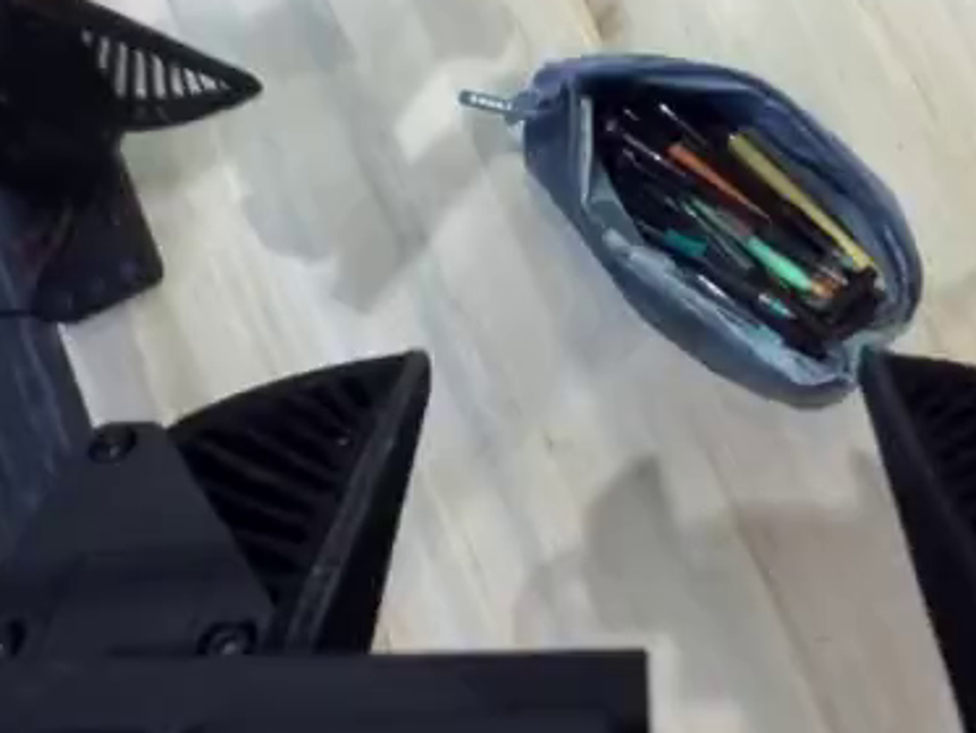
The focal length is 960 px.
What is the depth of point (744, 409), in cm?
51.8
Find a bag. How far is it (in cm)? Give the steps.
Location: (741, 349)
Edge pixels: (616, 282), (794, 104)
Size in pixels = sqrt((794 - 616)**2 + (282 - 104)**2) = 252 px
Real size ~ 11.7 cm
Distance = focal length * real size / size in pixels = 960 * 11.7 / 252 = 44.6 cm
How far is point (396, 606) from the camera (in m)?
0.522
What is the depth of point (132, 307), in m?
0.560
